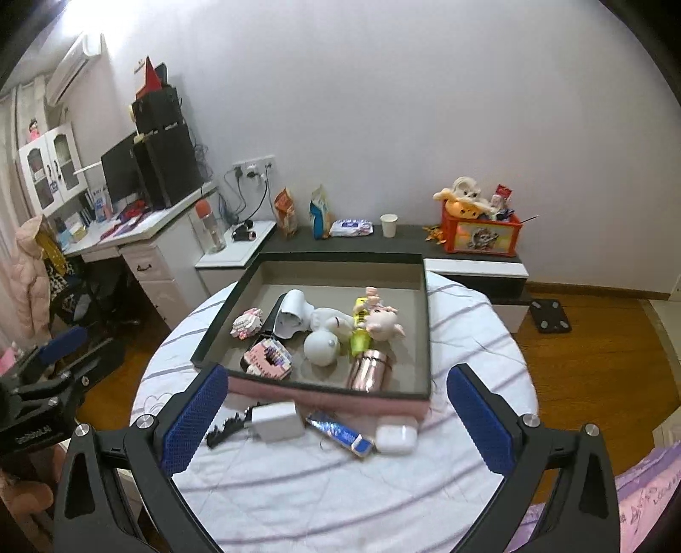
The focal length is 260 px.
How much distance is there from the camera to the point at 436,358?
0.310m

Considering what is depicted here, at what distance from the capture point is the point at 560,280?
1.194m

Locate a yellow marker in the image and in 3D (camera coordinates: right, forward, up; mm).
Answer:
[359, 338], at (30, 325, -59)

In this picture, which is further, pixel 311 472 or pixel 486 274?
pixel 486 274

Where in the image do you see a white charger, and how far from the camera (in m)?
(274, 421), 0.245 m

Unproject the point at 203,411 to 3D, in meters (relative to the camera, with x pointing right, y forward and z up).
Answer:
(-0.050, 0.082, -0.045)

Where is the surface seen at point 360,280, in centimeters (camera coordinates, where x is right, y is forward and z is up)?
(4.2, 43.6, 1.9)

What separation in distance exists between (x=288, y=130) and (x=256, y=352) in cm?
109.2

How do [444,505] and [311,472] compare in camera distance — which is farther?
[311,472]

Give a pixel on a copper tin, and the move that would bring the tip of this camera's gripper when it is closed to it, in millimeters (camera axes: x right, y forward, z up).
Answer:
(367,373), offset (32, 135, -49)

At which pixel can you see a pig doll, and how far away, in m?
[379, 324], 0.299 m

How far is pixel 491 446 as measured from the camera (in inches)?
2.53

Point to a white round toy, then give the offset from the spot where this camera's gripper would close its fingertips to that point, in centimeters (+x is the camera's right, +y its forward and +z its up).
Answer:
[322,346], offset (-1.6, 16.8, -2.6)

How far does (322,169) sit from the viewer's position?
1125 mm

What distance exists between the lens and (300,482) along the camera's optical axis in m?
0.216

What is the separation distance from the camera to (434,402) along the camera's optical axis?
0.266 meters

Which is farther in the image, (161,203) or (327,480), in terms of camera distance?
(161,203)

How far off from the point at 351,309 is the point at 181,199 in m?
1.100

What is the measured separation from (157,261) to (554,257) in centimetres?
203.4

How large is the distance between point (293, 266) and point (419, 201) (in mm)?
912

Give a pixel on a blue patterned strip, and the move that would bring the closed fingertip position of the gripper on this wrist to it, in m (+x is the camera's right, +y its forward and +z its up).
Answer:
[340,434], offset (0.004, 0.115, -0.111)

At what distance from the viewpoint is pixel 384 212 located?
1.209 metres

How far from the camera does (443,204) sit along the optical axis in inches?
39.91
